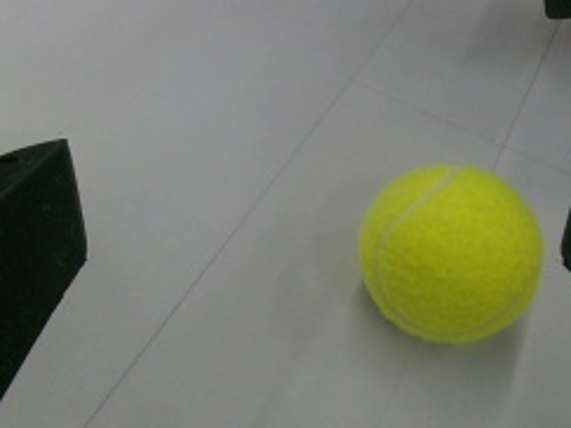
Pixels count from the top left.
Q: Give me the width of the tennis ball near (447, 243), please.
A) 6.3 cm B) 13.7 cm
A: A)
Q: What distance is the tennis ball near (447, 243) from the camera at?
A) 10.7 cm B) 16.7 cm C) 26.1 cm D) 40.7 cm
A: B)
